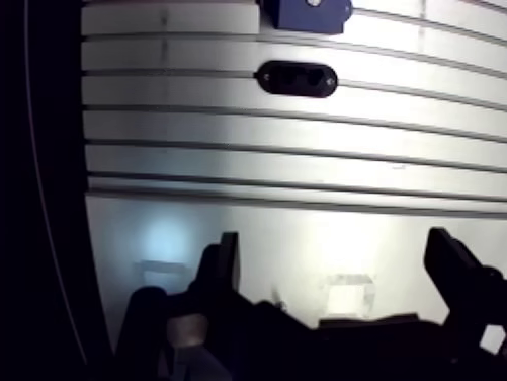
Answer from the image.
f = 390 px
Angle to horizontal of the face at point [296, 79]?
6°
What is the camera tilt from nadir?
19°
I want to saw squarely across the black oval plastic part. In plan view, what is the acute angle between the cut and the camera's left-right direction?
90°
